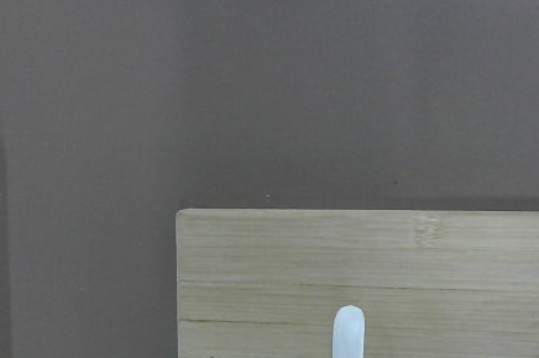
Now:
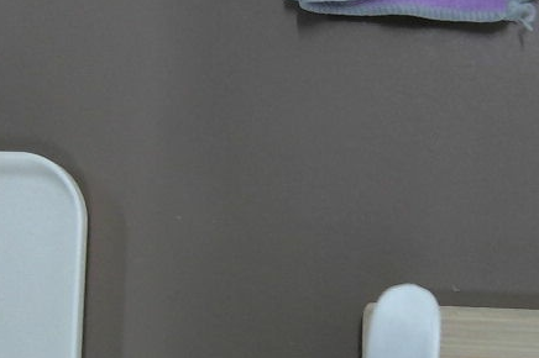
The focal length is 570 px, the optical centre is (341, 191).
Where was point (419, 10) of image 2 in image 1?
out of view
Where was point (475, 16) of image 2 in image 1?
out of view
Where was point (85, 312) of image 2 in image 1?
out of view
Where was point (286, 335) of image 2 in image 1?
[129, 234]
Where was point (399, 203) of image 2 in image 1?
[216, 124]
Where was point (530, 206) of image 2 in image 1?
[320, 126]
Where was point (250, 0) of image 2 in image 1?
out of view
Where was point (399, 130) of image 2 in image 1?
[215, 63]
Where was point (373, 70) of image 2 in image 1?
[194, 13]
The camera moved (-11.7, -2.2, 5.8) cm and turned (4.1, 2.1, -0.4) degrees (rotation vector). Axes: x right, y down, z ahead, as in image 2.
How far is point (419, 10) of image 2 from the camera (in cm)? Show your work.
Match in image 1: out of view, so can't triangulate
Estimated depth ≈ 28.0 cm
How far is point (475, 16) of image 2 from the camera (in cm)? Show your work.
Match in image 1: out of view, so can't triangulate
Estimated depth ≈ 27.8 cm
